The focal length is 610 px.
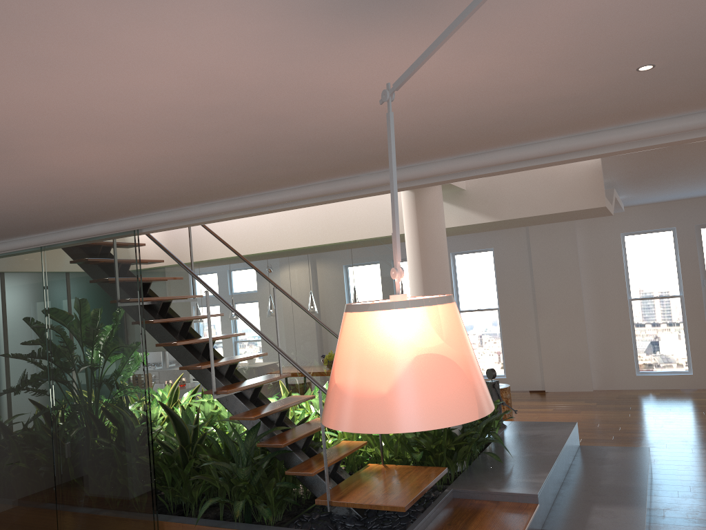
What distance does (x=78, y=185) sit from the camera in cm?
286

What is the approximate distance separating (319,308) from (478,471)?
2.40 m

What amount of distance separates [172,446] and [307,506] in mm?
1255

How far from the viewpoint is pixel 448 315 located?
1.19 meters

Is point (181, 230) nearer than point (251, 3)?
No

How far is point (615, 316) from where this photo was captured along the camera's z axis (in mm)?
9213

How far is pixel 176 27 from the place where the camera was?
4.46ft

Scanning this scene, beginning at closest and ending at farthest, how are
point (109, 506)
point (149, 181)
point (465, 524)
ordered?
point (149, 181) → point (465, 524) → point (109, 506)

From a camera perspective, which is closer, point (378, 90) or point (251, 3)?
point (251, 3)

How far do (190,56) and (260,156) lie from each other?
1074mm

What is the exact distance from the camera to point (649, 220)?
9016mm

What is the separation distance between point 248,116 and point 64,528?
365 cm

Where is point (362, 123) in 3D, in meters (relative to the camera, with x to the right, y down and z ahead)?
(0.03, -0.52, 2.24)

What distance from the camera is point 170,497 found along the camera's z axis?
4.20 metres

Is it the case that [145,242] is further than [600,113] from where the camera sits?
Yes

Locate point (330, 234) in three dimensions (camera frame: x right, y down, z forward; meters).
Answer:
(-0.22, -0.29, 6.00)

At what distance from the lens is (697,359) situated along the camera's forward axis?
8723 millimetres

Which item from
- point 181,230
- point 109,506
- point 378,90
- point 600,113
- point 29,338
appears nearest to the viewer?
point 378,90

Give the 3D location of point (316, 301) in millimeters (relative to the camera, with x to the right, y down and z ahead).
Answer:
(-369, 376, 6240)

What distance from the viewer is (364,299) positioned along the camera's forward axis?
5998mm

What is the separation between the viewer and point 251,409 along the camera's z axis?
13.7ft

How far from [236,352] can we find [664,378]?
20.6 feet

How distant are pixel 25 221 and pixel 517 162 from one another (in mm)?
2876
